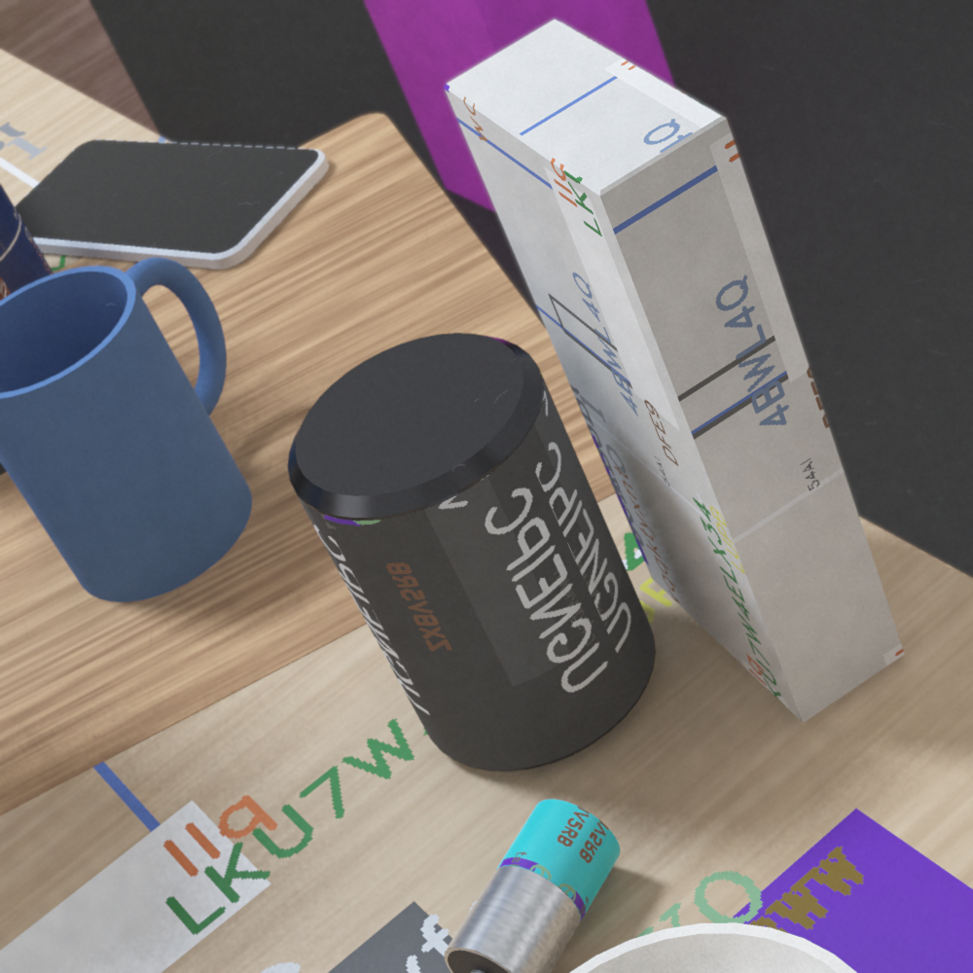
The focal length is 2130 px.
(1) How far is the phone at (168, 200) from the can at (475, 550)? No need to be exact. Use a full sentence.
Solution: The actual distance between the phone at (168, 200) and the can at (475, 550) is close to 0.43 m.
(2) camera to the can at (475, 550) distance pls
No need to be exact. Tell me briefly.
Solution: The depth at the can at (475, 550) is 0.56 m.
(3) I need to know: is the mug at (119, 428) over 0.33 m from the camera? Reply YES or NO.
Solution: YES
(4) Tell me the distance from the camera to the phone at (168, 200). No need to be exact. Use a full sentence.
Solution: The distance between the lens and the phone at (168, 200) is 0.94 m.
(5) Compare the depth of the point at (387, 807) and the point at (216, 59); which is closer to the camera? Use a full sentence.
Solution: Measured from the camera, the closer of the point at (387, 807) and the point at (216, 59) is the point at (387, 807).
(6) Which one's further back, the box at (681, 355) or the point at (127, 776)? Use a full sentence.
Solution: Between the box at (681, 355) and the point at (127, 776), the object deeper in the scene is the point at (127, 776).
(7) How far into the scene is the point at (552, 409), counting from the camera? No need to be exact. Tell me briefly.
Solution: The depth of the point at (552, 409) is 0.57 m.
(8) How far does the camera sit from the point at (97, 135)? No need to be exact. Use a full sentence.
Solution: The estimated depth of the point at (97, 135) from the camera is 1.04 m.
